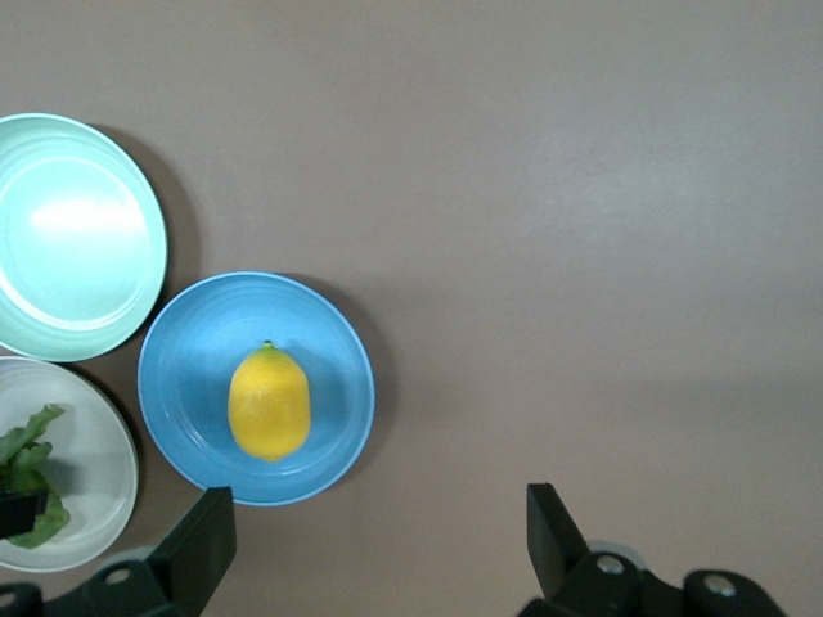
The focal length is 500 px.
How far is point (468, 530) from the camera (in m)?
0.43
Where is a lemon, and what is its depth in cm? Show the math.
Position in the image: (270, 408)
Opposite edges: (269, 341), (269, 460)
Apparent size = 460 - 341 = 119 px
True size ≈ 9.0 cm
Distance from the camera = focal length × true size / apparent size = 500 × 9.0 / 119 = 37.8 cm
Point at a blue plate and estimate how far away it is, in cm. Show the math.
Position in the image: (221, 318)
Opposite edges: (170, 302), (343, 475)
Apparent size = √((343 - 170)² + (475 - 302)²) = 245 px
True size ≈ 19.4 cm
Distance from the camera = focal length × true size / apparent size = 500 × 19.4 / 245 = 39.6 cm
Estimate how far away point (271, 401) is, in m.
0.36
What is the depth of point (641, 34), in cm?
36.5
